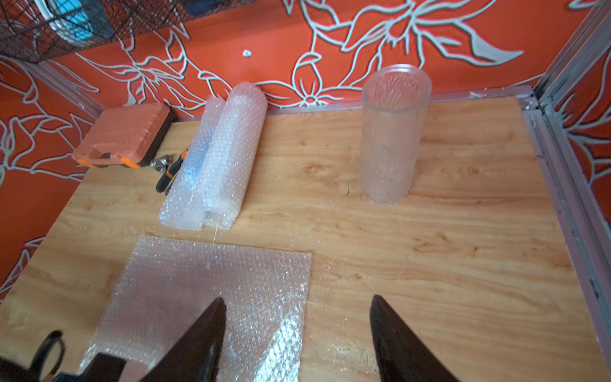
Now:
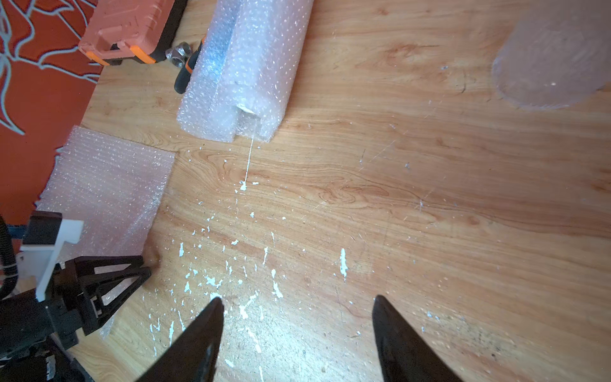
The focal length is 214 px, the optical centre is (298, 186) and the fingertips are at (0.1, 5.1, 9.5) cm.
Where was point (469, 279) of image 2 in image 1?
[358, 318]
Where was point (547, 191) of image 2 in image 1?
[393, 253]
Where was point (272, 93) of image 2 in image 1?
[230, 200]
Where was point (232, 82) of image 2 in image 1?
[202, 194]
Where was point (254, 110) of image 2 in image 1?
[217, 211]
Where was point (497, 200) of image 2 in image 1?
[369, 261]
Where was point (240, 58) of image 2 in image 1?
[209, 178]
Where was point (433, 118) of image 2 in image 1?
[333, 210]
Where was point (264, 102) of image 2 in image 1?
[224, 205]
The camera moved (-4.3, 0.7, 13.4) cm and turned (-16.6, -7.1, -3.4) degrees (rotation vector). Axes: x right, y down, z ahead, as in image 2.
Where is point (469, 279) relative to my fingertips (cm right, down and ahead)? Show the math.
Same point in image 1: (358, 318)
Lens distortion: small
Without the rotation = (358, 318) rotated by (16.6, 7.1, 3.4) degrees = (373, 250)
Parallax in x = 373 − 469 = -96 px
Pixels from centre = 373 − 298 = 75 px
Depth = (focal length × move right − pixels from centre × move ahead) / parallax = (214 × (-4.3) − 75 × 13.4) / (-96) = (-920.2 − 1005) / (-96) = -1925.2 / (-96) = 20.1 cm
Right of the camera ≈ 16.1 cm
Down from the camera ≈ 8.2 cm
Offset = (right, down, depth) − fingertips = (16.1, 8.2, 20.1) − (0.1, 5.1, 9.5) = (16.0, 3.1, 10.6) cm
Between the fingers? no
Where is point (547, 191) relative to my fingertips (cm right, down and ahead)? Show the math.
Same point in image 1: (393, 253)
Lens distortion: small
Without the rotation = (393, 253) rotated by (16.6, 7.1, 3.4) degrees = (418, 197)
Parallax in x = 418 − 547 = -129 px
Pixels from centre = 418 − 298 = 120 px
Depth = (focal length × move right − pixels from centre × move ahead) / parallax = (214 × (-4.3) − 120 × 13.4) / (-129) = (-920.2 − 1608) / (-129) = -2528.2 / (-129) = 19.6 cm
Right of the camera = (x − centre x) × depth / focal length = (547 − 298) × 19.6 / 214 = 22.8 cm
Down from the camera = (y − centre y) × depth / focal length = (191 − 186) × 19.6 / 214 = 0.5 cm
Offset = (right, down, depth) − fingertips = (22.8, 0.5, 19.6) − (0.1, 5.1, 9.5) = (22.7, -4.6, 10.1) cm
Between the fingers? no
